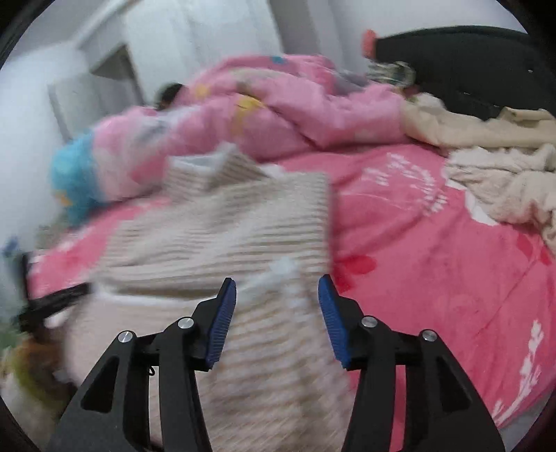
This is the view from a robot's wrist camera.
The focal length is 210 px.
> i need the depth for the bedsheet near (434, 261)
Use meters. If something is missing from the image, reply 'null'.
0.186 metres
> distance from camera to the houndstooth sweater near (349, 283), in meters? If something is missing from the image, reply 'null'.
null
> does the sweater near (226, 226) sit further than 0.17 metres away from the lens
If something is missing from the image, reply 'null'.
yes
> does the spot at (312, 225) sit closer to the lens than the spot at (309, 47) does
yes
